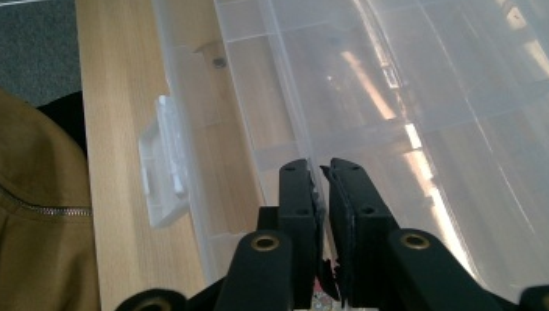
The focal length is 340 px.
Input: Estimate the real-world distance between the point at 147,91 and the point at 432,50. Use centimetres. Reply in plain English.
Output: The straight-line distance between the point at 147,91 and the point at 432,50 is 24.6 centimetres.
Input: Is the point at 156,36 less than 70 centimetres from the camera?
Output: yes
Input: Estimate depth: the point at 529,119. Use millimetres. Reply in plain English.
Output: The z-distance from the camera to the point at 529,119 is 192 millimetres.
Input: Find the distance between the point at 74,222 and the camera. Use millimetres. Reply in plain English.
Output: The point at 74,222 has a depth from the camera of 305 millimetres.
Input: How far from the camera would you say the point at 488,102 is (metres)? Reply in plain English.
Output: Along the camera's viewing axis, the point at 488,102 is 0.196 metres out.
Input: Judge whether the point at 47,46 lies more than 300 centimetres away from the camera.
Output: no
